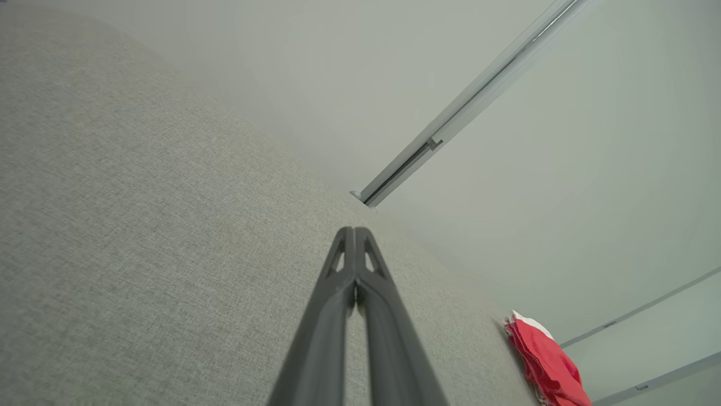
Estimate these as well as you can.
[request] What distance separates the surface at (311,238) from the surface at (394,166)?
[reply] 52.2 centimeters
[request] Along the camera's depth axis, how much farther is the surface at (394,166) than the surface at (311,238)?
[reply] 47.4 centimeters
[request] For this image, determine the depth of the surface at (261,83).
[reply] 65.8 centimeters
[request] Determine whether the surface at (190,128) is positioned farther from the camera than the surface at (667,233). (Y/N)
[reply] N
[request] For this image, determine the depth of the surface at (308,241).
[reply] 28.5 centimeters
